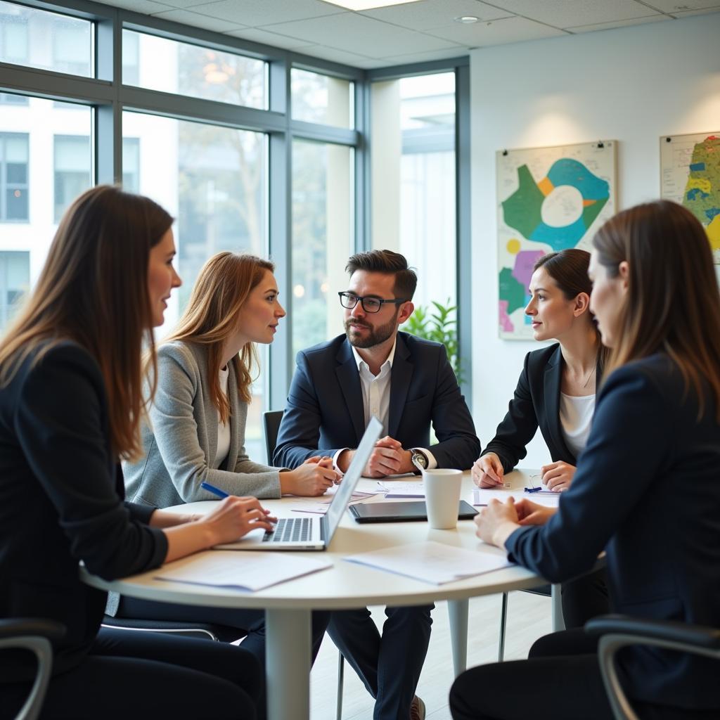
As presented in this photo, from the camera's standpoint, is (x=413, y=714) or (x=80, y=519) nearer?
(x=80, y=519)

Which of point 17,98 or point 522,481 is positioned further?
point 17,98

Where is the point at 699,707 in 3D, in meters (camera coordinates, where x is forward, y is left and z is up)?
(1.54, -0.55, -0.56)

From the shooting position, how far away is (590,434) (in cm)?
164

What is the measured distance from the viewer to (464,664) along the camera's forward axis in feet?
10.1

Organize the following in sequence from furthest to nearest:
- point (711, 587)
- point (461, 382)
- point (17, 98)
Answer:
point (461, 382), point (17, 98), point (711, 587)

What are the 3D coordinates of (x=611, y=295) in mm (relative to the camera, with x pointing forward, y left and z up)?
(1764, -462, 118)

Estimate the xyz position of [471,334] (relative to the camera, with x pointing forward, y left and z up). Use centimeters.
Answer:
(598, -69, 16)

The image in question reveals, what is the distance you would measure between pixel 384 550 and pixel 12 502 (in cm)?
69

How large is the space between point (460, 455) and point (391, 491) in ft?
1.68

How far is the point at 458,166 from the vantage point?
239 inches

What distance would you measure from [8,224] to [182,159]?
4.06 ft

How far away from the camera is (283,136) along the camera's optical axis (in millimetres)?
5902

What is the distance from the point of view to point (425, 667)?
3545 millimetres

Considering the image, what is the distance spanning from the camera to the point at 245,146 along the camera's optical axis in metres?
5.82

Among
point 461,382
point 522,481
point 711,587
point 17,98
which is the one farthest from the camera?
point 461,382

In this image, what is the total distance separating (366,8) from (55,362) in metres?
3.76

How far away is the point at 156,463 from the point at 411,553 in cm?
97

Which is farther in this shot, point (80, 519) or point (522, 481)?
point (522, 481)

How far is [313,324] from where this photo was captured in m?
6.24

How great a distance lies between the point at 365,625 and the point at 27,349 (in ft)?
4.88

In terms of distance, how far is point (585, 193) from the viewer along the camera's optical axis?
18.0 feet

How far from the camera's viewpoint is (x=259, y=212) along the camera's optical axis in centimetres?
596
